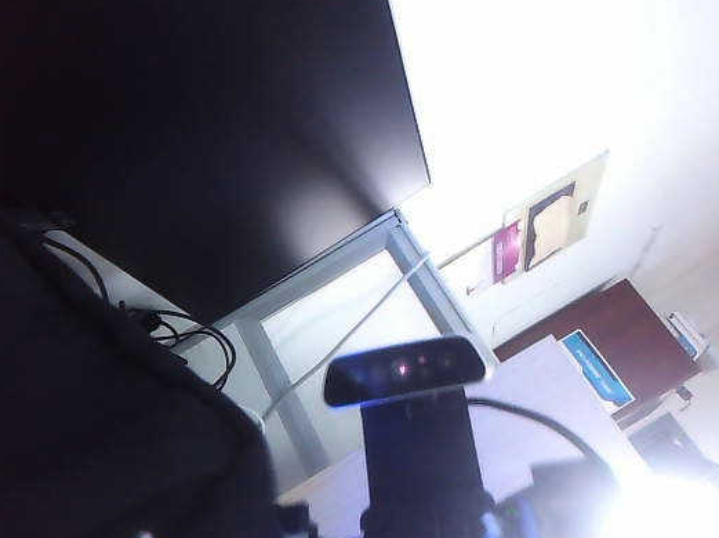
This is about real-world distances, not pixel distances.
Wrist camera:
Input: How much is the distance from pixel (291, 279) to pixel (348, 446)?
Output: 26.8 centimetres
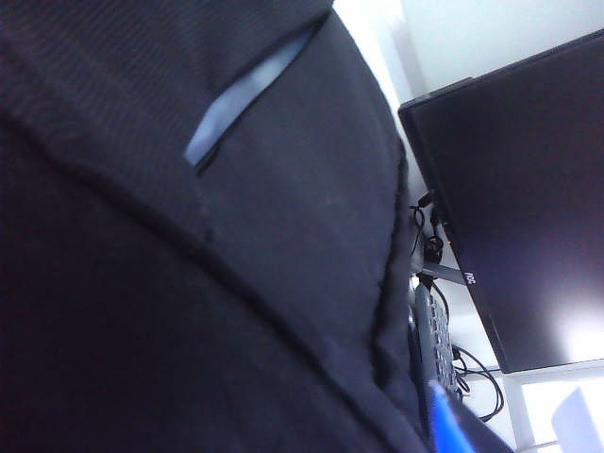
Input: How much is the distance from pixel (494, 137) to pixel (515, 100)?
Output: 4.1 centimetres
